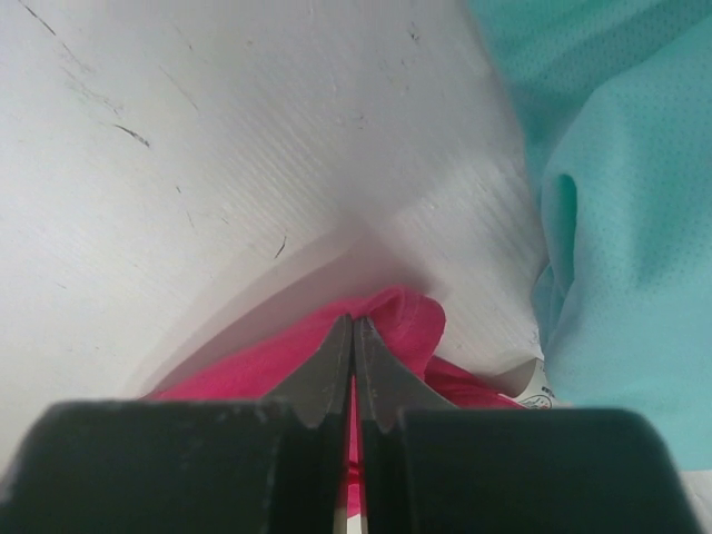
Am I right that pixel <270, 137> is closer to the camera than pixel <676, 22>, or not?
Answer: no
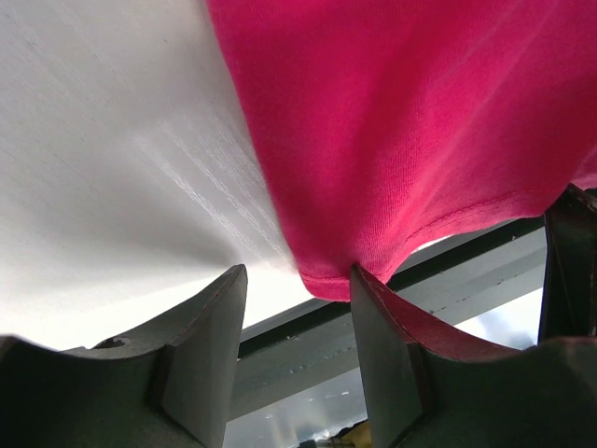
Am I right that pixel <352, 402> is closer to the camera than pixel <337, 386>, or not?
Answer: no
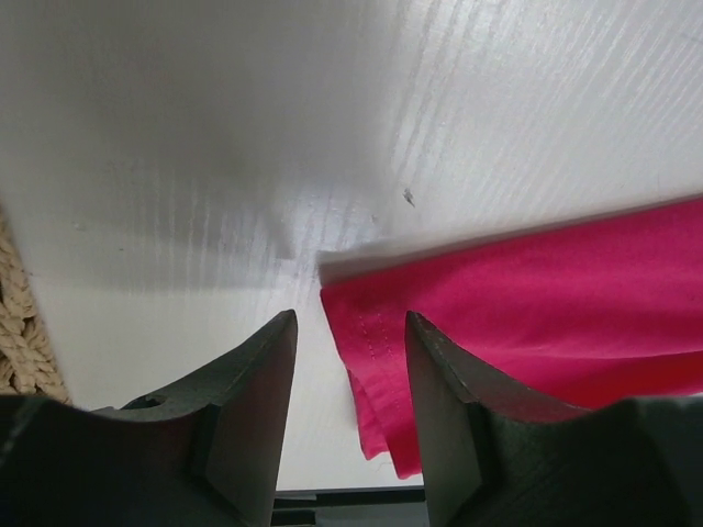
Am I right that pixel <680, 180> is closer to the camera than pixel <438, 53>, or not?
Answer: no
